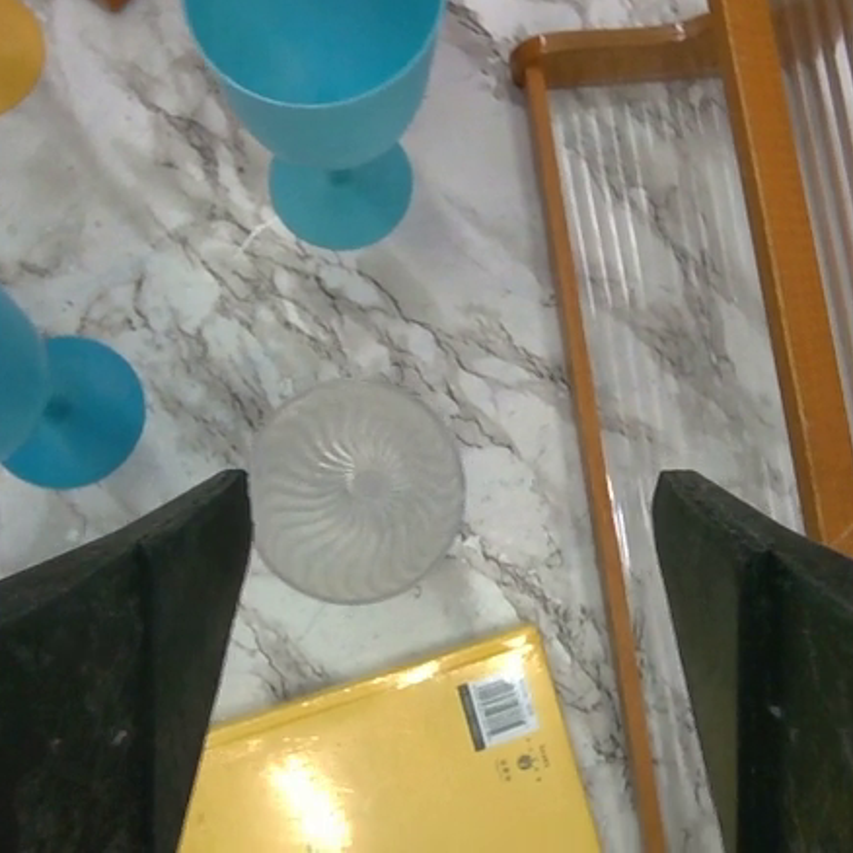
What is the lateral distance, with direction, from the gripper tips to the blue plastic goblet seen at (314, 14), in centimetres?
left: 5.6 cm
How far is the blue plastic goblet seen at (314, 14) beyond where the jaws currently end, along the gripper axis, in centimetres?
~21.3 cm
